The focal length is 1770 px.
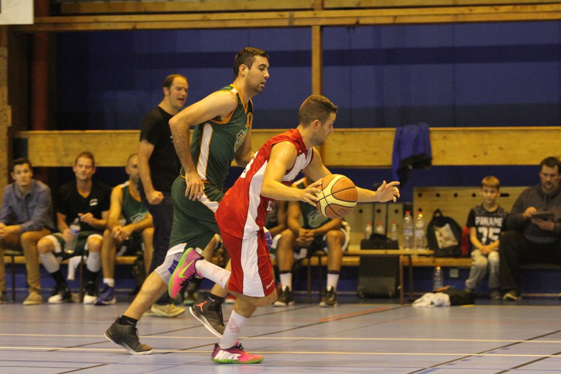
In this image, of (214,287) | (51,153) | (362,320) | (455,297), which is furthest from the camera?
(51,153)

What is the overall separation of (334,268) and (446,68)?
5203mm

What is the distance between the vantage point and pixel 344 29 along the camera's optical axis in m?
22.0

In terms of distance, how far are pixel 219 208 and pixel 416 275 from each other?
9963 mm

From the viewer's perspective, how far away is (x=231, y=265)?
9375mm

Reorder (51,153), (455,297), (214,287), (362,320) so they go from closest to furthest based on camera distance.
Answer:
(214,287)
(362,320)
(455,297)
(51,153)

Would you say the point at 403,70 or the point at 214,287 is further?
the point at 403,70

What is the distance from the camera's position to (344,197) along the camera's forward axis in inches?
354

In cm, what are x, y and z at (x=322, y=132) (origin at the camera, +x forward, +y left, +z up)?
(945, -22, 29)

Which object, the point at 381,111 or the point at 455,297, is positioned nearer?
the point at 455,297

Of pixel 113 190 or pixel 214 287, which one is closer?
pixel 214 287

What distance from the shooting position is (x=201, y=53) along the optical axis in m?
22.7

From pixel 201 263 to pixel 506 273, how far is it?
788 centimetres

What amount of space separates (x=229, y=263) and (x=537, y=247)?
7760 mm

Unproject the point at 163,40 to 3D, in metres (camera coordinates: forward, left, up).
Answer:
(22.91, 1.52, 1.89)

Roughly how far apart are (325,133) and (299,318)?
17.8 feet

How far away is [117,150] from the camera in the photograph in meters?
20.0

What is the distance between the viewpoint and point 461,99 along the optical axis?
21.5m

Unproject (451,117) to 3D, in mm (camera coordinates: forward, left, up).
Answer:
(21531, -2075, 839)

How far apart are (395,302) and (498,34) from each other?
4.97 metres

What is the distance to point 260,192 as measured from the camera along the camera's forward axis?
9273mm

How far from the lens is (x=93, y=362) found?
972 centimetres

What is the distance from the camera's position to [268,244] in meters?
9.72
